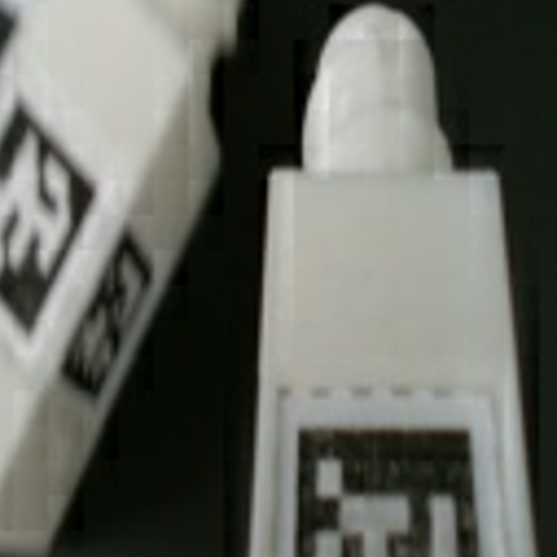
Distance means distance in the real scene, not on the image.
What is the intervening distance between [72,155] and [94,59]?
0.035 feet

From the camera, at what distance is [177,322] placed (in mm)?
152

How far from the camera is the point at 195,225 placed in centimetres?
15.5

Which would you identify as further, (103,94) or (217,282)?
(217,282)

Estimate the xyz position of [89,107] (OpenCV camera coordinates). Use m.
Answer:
(-0.034, -0.017, 0.129)

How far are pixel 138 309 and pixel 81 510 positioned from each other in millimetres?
27

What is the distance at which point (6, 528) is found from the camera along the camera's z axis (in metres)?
0.129

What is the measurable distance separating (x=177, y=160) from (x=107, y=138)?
0.047 feet

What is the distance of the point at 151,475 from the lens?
0.149 meters

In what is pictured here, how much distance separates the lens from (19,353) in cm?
12.5

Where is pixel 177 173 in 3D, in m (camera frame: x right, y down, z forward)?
(-0.020, -0.012, 0.139)

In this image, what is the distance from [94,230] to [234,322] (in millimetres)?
35

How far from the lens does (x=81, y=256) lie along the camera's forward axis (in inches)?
4.97

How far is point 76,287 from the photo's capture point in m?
0.126

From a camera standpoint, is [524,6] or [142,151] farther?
[524,6]

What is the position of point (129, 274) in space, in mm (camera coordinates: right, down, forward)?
(-29, 0, 138)

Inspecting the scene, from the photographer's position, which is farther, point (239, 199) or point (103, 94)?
point (239, 199)

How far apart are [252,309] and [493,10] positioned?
67mm

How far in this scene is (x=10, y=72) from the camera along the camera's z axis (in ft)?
0.431

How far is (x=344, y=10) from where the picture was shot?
0.159 metres

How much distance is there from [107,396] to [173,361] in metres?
0.014
